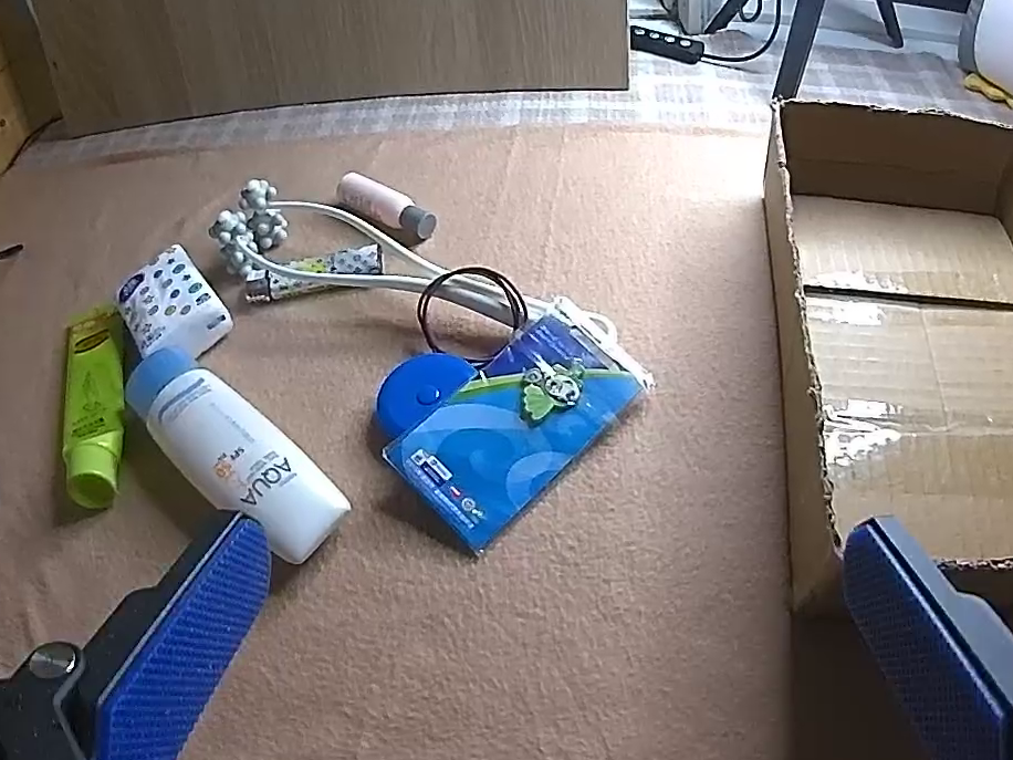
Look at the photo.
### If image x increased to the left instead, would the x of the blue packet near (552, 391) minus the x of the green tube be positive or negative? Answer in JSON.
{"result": "negative"}

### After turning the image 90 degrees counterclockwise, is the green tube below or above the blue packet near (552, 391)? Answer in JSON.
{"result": "below"}

